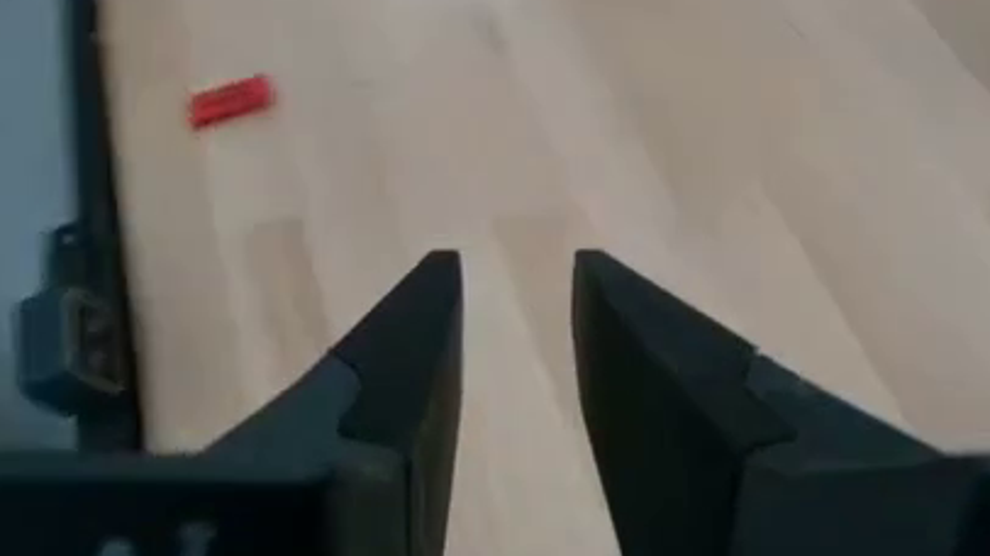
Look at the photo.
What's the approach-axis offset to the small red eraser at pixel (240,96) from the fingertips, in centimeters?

~36.7 cm

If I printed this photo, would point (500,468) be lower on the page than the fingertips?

yes

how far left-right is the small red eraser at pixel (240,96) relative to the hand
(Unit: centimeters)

13.7 cm to the left

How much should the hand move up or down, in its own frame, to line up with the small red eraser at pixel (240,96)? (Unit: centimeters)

7.5 cm down

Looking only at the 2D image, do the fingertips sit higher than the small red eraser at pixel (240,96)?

no

